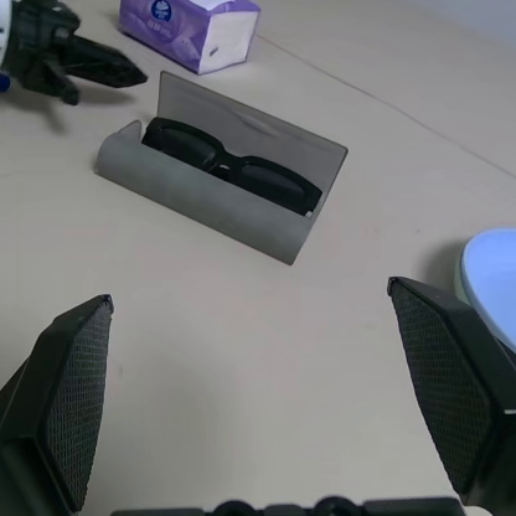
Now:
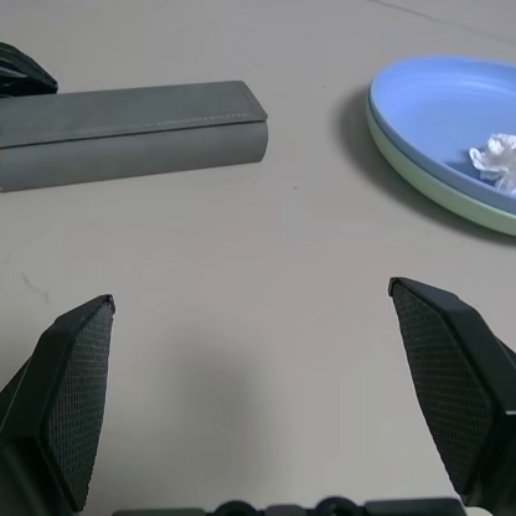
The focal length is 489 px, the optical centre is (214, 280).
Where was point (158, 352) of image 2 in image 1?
[200, 452]
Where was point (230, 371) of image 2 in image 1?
[261, 492]
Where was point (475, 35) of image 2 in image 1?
out of view
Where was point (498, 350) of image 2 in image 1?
on the gripper
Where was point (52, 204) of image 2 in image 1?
[145, 279]
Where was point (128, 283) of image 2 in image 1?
[191, 375]
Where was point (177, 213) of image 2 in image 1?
[253, 320]
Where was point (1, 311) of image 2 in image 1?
hidden
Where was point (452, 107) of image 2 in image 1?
out of view
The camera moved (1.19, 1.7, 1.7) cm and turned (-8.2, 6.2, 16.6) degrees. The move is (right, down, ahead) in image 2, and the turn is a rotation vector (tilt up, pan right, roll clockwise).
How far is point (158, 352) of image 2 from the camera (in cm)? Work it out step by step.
In image 1: (200, 452)
Lens distortion: small
Corrected for the turn = (200, 452) rotated by (8.2, -6.2, -16.6) degrees = (187, 382)
Shift in y = 382 - 352 = 30 px
Pixels from centre = 382 - 280 = 102 px
Depth = (focal length · move down - pixels from centre · move ahead) / shift = (489 · 1.7 - 102 · 1.7) / 30 = (831.3 - 173.4) / 30 = 657.9 / 30 = 21.9 cm
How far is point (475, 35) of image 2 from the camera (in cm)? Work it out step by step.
In image 1: out of view, so can't triangulate
Depth ≈ 49.6 cm
